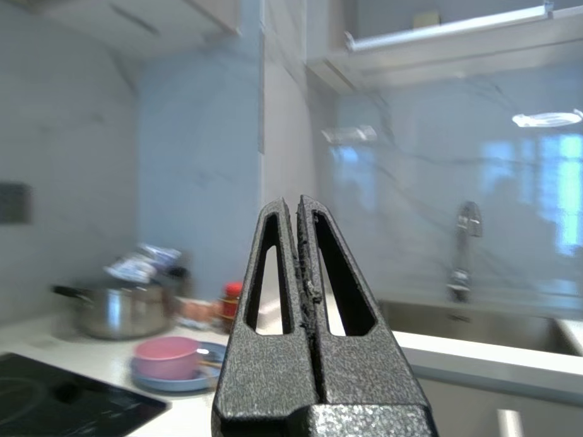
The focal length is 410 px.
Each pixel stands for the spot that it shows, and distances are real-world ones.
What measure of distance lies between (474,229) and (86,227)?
3.899ft

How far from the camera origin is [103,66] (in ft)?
3.405

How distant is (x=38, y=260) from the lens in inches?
34.93

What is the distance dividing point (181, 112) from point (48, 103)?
0.335m

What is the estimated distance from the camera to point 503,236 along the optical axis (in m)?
1.372

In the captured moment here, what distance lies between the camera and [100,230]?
105.5 cm

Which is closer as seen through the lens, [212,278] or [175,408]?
[175,408]

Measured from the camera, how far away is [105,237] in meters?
1.070

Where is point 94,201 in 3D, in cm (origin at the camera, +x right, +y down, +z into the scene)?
(-51.7, -4.5, 102.9)

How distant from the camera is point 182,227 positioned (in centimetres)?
113.4

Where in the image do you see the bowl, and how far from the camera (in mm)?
(167,356), 661 mm

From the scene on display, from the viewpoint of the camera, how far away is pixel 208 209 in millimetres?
1095

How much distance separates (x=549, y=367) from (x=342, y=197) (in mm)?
915

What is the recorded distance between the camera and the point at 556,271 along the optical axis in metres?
1.315

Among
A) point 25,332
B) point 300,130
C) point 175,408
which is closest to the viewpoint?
point 175,408

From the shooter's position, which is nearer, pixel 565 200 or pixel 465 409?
pixel 465 409

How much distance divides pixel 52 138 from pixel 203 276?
51.2cm

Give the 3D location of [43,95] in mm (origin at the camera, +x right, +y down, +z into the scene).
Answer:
(-563, -280, 883)
